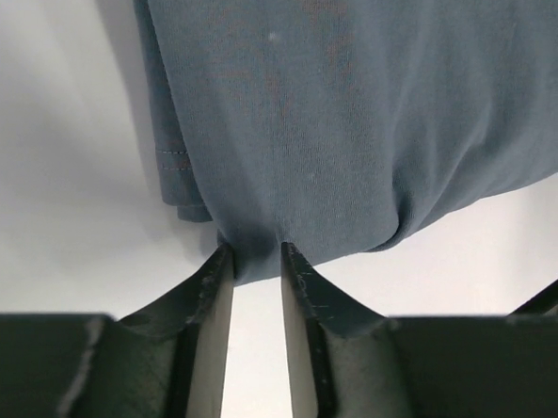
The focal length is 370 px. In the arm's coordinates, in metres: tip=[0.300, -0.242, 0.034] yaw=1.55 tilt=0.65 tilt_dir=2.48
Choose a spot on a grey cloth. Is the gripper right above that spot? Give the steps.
Grey cloth: pixel (335, 114)
Spot straight below the gripper: (253, 247)
Offset right in the picture ≈ 0.033 m
Offset up in the picture ≈ 0.052 m
Picture right, in the arm's axes = (cos(yaw), sin(yaw)) = (cos(1.55), sin(1.55)) = (0.021, 1.000)
Picture up, in the arm's axes = (-sin(yaw), cos(yaw)) = (-1.000, 0.021)
Move = offset right * picture right + offset up * picture up = 0.033 * (0.021, 1.000) + 0.052 * (-1.000, 0.021) = (-0.051, 0.034) m
Goal = tip + move = (0.300, -0.242) + (-0.051, 0.034) = (0.249, -0.208) m
Length of the move = sqrt((-0.051)^2 + 0.034^2) = 0.061 m
Lined up (within 0.02 m)? 0.061 >= 0.02, so no
